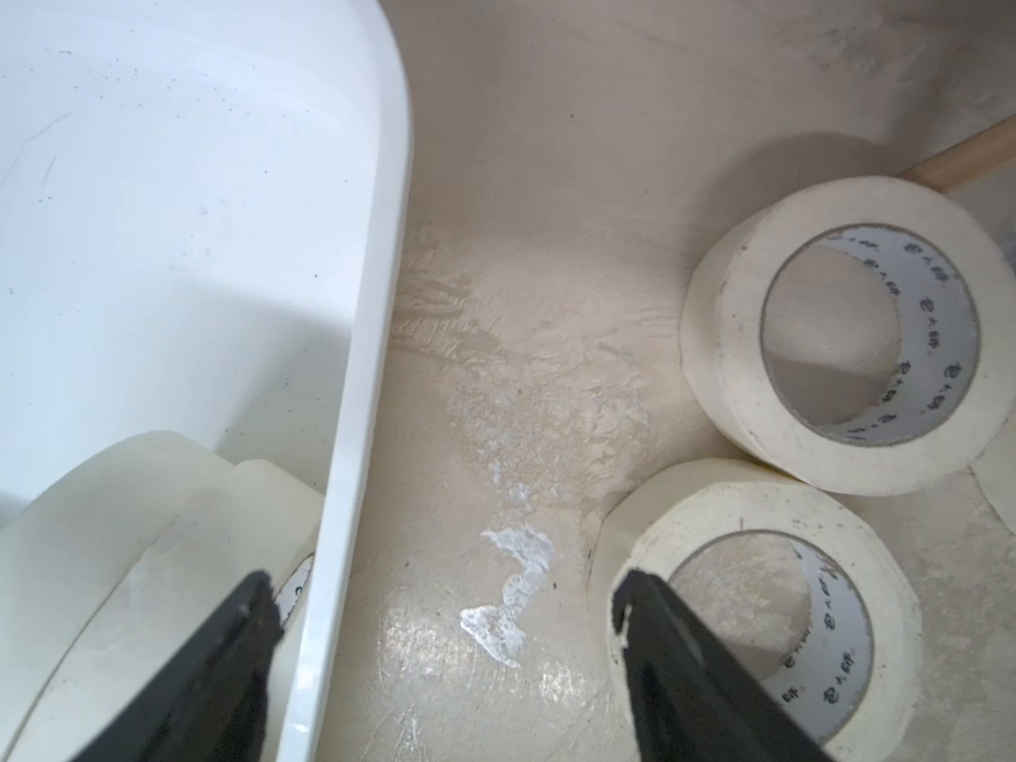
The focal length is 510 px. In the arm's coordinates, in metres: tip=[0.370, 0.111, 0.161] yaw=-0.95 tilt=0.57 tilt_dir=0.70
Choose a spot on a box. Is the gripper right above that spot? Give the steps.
Box: at (84, 232)
Going straight down, the gripper lands at: (470, 469)
Offset right in the picture ≈ -0.195 m
Offset up in the picture ≈ 0.107 m
Picture right, in the arm's axes = (cos(yaw), sin(yaw)) = (cos(-0.95), sin(-0.95)) = (0.582, -0.813)
Picture up, in the arm's axes = (-sin(yaw), cos(yaw)) = (0.813, 0.582)
Move = offset right × picture right + offset up × picture up = -0.195 × (0.582, -0.813) + 0.107 × (0.813, 0.582) = (-0.026, 0.221) m
Target = tip + move = (0.370, 0.111) + (-0.026, 0.221) = (0.344, 0.332) m
Distance to move = √((-0.026)² + 0.221²) = 0.223 m
Lined up (within 0.02 m)? 0.223 ≥ 0.02, so no
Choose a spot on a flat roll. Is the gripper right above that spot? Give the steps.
Flat roll: at (757, 608)
Going straight down, the gripper lands at: (470, 469)
Offset right in the picture ≈ 0.130 m
Offset up in the picture ≈ -0.056 m
Picture right, in the arm's axes = (cos(yaw), sin(yaw)) = (cos(-0.95), sin(-0.95)) = (0.582, -0.813)
Picture up, in the arm's axes = (-sin(yaw), cos(yaw)) = (0.813, 0.582)
Move = offset right × picture right + offset up × picture up = 0.130 × (0.582, -0.813) + (-0.056) × (0.813, 0.582) = (0.030, -0.138) m
Target = tip + move = (0.370, 0.111) + (0.030, -0.138) = (0.400, -0.027) m
Distance to move = √(0.030² + (-0.138)²) = 0.141 m
Lined up (within 0.02 m)? 0.141 ≥ 0.02, so no
